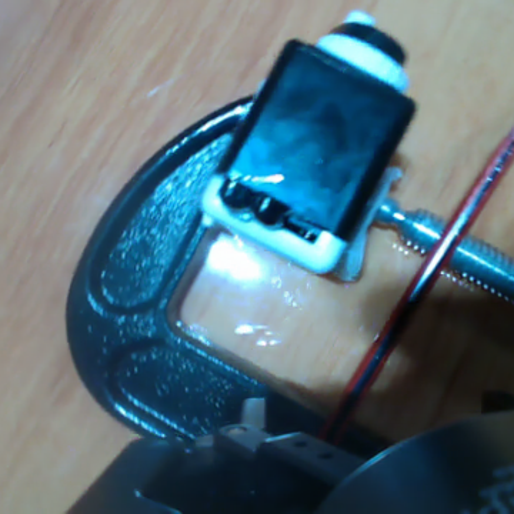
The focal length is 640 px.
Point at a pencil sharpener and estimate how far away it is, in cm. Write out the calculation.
Location: (299, 186)
Opposite edges: (252, 104), (388, 165)
Apparent size = sqrt((388 - 252)^2 + (165 - 104)^2) = 149 px
Physical size ≈ 4.3 cm
Depth = focal length * physical size / apparent size = 640 * 4.3 / 149 = 18.5 cm
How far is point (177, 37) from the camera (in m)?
0.272
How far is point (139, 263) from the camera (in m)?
0.257
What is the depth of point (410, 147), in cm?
26.7
